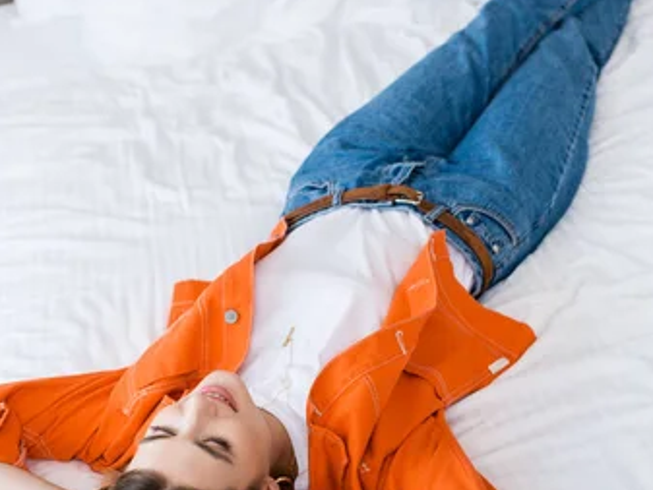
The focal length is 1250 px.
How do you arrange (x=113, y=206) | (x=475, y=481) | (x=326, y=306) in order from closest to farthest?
(x=475, y=481)
(x=326, y=306)
(x=113, y=206)

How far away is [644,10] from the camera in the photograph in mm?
2266

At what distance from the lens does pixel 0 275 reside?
1.88 metres

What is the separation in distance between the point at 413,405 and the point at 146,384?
13.3 inches

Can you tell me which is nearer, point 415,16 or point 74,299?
point 74,299

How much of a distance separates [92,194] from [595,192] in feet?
2.63

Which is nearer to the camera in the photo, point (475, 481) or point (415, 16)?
point (475, 481)

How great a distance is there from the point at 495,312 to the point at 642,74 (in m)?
0.70

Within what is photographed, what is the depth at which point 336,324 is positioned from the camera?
1.66 metres

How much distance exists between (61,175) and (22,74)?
0.35 m

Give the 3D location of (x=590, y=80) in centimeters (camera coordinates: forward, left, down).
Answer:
(206, -44, -28)

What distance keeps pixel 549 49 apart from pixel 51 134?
86 centimetres

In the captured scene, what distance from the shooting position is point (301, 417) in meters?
1.59

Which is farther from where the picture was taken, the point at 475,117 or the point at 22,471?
the point at 475,117

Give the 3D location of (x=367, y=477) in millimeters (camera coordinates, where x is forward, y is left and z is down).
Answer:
(1477, -48, 276)

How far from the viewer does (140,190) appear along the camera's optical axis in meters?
2.02

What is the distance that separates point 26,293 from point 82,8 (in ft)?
2.46

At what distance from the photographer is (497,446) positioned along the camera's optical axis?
1.51 metres

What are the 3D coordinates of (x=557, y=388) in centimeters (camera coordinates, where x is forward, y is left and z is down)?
(156, -29, 18)

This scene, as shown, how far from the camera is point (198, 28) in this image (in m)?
2.32

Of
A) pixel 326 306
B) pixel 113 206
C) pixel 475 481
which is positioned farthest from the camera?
pixel 113 206

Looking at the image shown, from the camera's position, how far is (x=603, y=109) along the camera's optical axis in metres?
2.06

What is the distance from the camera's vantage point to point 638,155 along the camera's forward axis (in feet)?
6.30
